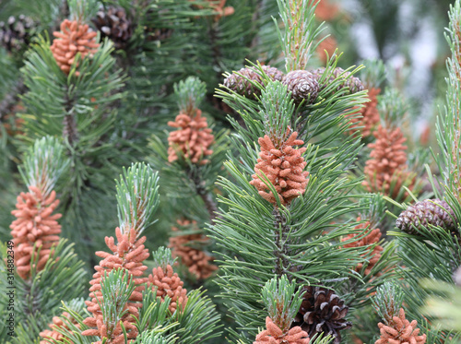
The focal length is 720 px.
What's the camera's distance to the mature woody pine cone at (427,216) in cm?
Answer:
43.1
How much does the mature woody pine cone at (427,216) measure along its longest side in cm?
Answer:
3.5
